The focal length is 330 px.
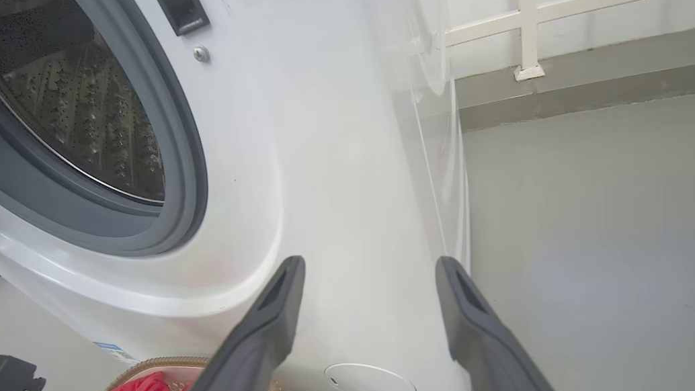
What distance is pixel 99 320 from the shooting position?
1.312 feet

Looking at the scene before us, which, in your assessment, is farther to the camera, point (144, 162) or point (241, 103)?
point (144, 162)

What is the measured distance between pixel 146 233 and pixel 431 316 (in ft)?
0.796

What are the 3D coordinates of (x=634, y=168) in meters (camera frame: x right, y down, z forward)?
(0.477, -0.046, 0.524)

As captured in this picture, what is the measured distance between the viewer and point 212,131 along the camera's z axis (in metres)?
0.200

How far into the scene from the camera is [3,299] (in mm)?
927

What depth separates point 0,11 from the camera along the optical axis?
35.5cm

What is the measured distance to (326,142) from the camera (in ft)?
0.536

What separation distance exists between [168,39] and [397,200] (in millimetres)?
142

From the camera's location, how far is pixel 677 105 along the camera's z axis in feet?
1.947

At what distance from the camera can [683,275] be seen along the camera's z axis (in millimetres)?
372

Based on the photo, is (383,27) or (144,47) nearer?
(383,27)

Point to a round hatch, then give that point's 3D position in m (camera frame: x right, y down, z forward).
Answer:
(369, 383), at (0.023, 0.195, 0.334)

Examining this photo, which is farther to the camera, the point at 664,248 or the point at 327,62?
the point at 664,248

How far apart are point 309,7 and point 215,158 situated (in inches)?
4.72

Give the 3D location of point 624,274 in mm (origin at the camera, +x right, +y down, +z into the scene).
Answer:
(357, 101, 402)

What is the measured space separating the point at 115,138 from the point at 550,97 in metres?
0.794

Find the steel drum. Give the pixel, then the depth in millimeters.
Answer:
(64, 93), 445 millimeters

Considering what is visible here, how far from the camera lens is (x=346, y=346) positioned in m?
0.292
